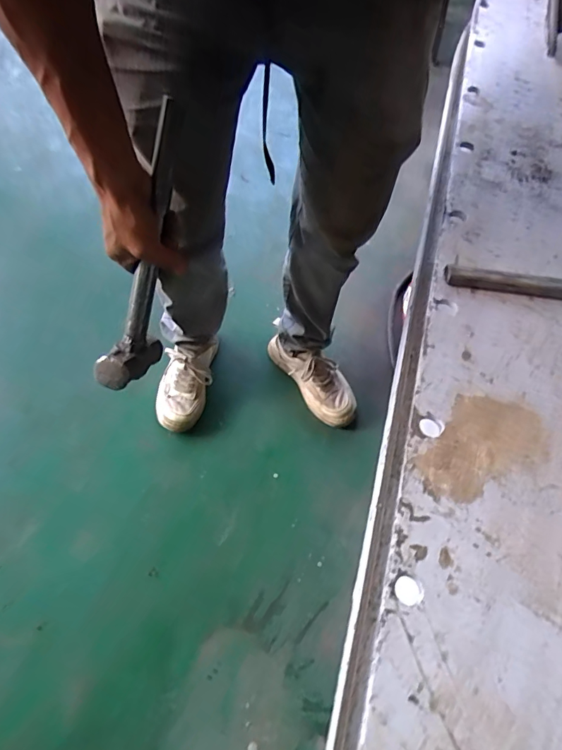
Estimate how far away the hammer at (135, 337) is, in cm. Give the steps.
Edge pixels: (172, 99), (98, 384)
Real size parallel to the image plane ≈ 35.2 cm
Apparent size = sqrt((172 - 98)^2 + (384 - 99)^2) = 294 px
Focal length ≈ 440 px
Distance from the camera = focal length * real size / apparent size = 440 * 35.2 / 294 = 52.7 cm
